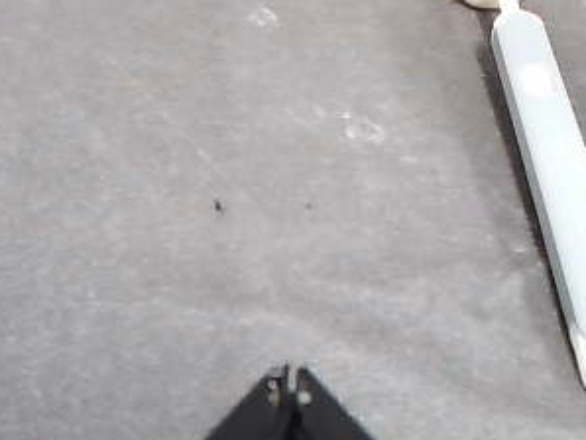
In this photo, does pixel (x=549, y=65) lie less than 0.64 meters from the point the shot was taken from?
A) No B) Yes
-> B
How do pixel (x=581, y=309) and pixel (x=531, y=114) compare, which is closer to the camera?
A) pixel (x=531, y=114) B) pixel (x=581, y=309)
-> B
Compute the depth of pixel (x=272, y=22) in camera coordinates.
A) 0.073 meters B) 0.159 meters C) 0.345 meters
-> C
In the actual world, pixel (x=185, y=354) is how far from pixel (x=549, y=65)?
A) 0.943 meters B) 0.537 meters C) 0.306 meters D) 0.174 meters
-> D
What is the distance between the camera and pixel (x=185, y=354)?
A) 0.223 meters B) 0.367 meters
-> A
